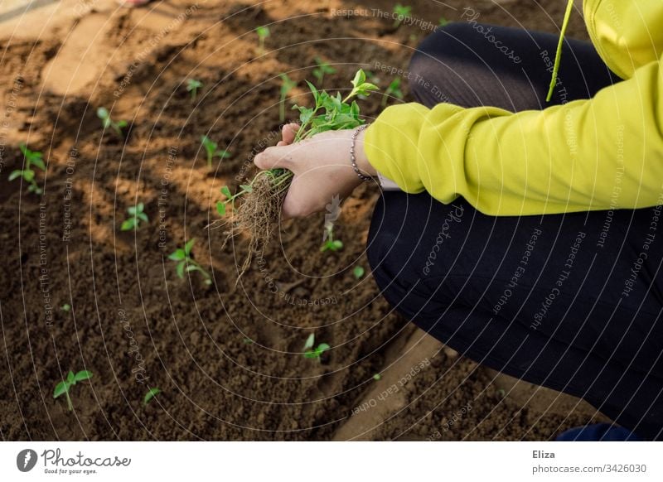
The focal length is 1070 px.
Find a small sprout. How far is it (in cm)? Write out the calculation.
Position in the image: (28, 168)
Edge pixels: (28, 191), (30, 150)
Apparent span = √((30 − 28)² + (191 − 150)²) = 41 px
Real span ≈ 7.1 cm
Depth = focal length × real span / apparent span = 1070 × 7.1 / 41 = 185.3 cm
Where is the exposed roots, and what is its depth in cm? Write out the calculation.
Position in the image: (259, 213)
Edge pixels: (237, 281), (275, 174)
Apparent span = √((275 − 237)² + (281 − 174)²) = 114 px
Real span ≈ 17.0 cm
Depth = focal length × real span / apparent span = 1070 × 17.0 / 114 = 159.6 cm
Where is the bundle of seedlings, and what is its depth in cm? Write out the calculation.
Position in the image: (279, 180)
Edge pixels: (225, 244), (362, 70)
Apparent span = √((362 − 225)² + (244 − 70)²) = 221 px
Real span ≈ 32.9 cm
Depth = focal length × real span / apparent span = 1070 × 32.9 / 221 = 159.3 cm
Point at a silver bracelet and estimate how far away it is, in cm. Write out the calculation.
Position in the image: (352, 153)
Edge pixels: (355, 128), (361, 180)
Apparent span = √((361 − 355)² + (180 − 128)²) = 52 px
Real span ≈ 6.9 cm
Depth = focal length × real span / apparent span = 1070 × 6.9 / 52 = 142.0 cm
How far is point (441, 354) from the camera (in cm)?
173.3
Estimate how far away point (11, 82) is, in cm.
191.0
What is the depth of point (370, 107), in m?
1.981
